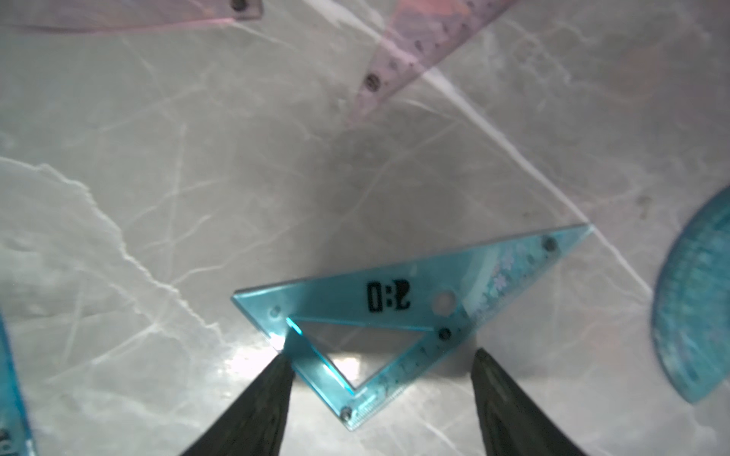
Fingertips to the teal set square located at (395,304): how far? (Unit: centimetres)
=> The gap is 2.3 centimetres.
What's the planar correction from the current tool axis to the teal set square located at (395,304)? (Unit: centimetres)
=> Go 0.6 centimetres right and 2.1 centimetres up.
